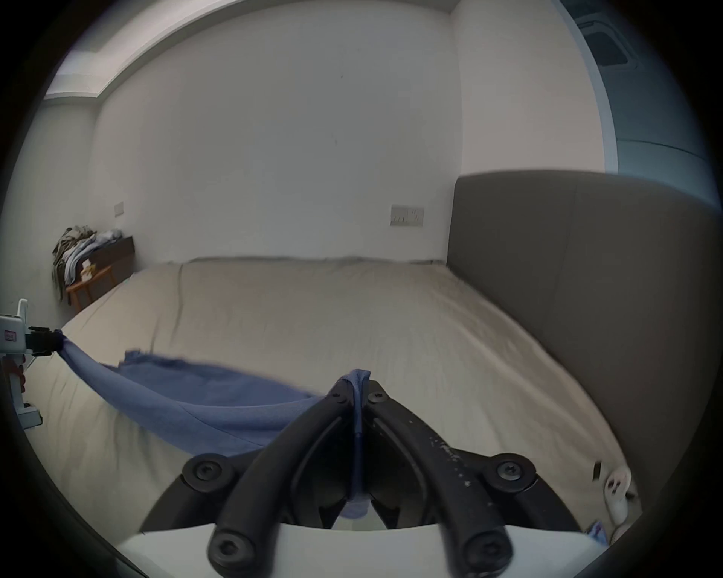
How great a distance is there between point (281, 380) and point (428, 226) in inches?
40.74

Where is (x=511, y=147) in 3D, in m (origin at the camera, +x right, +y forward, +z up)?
(0.570, 0.558, 0.541)

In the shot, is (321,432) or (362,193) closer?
(321,432)

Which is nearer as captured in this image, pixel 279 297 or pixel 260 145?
pixel 279 297

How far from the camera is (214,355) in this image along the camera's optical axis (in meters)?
0.414

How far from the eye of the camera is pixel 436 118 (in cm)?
85.1

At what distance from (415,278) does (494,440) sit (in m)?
0.733

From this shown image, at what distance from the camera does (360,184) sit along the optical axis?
3.291 ft

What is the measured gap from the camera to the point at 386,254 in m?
1.164

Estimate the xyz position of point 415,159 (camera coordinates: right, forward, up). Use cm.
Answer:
(27.8, 95.3, 67.2)

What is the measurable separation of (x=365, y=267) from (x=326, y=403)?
0.959 meters

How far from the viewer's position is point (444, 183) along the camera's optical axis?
100.1 centimetres

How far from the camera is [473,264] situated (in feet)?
2.775

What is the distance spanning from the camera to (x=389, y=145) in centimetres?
91.9

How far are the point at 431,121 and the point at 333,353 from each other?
118.6cm

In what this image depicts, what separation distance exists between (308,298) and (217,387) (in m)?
0.428

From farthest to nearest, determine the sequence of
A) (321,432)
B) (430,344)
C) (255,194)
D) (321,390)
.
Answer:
1. (255,194)
2. (430,344)
3. (321,390)
4. (321,432)

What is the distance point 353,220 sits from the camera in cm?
108.1

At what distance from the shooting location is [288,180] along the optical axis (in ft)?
3.190

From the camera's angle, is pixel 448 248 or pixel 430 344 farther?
pixel 448 248

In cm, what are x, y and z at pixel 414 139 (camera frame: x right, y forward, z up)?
(27.3, 90.4, 77.8)

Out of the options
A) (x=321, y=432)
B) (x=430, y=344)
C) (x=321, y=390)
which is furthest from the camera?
(x=430, y=344)

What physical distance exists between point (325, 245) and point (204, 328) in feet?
2.513
